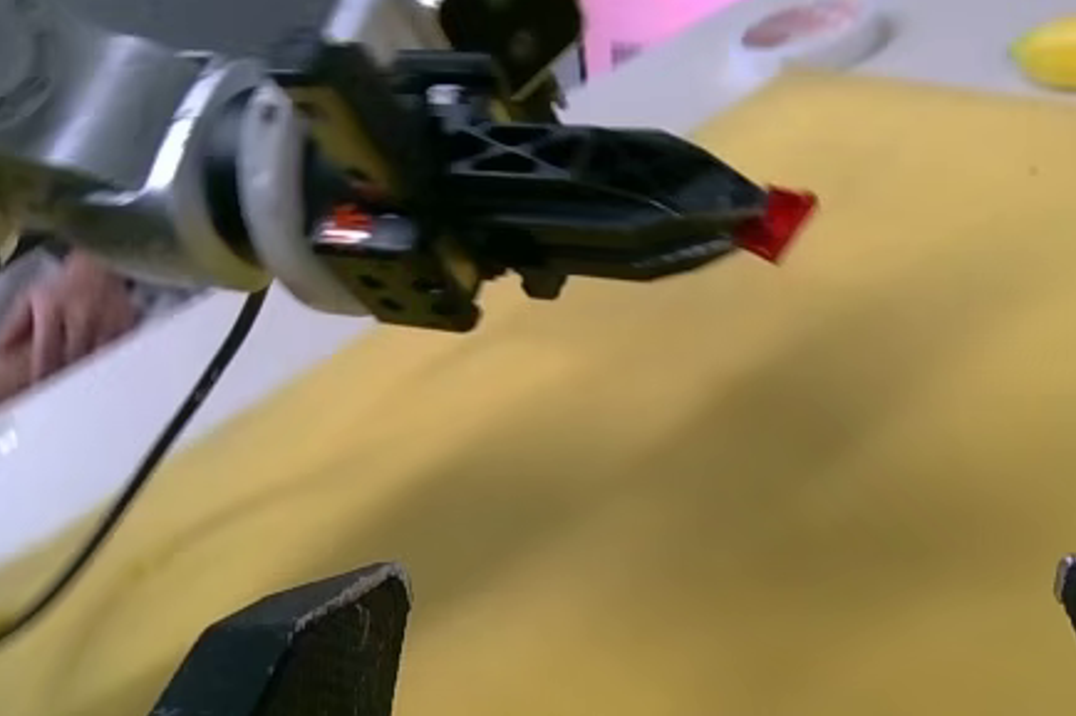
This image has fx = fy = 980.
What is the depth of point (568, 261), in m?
0.247
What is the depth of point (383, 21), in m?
0.252
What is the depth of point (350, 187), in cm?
23.4
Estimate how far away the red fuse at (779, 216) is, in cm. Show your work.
Actual size ≈ 1.7 cm
Edges: (754, 251), (798, 191)
Apparent size = √((798 - 754)² + (251 - 191)²) = 74 px
Distance = focal length × actual size / apparent size = 980 × 1.7 / 74 = 22.5 cm
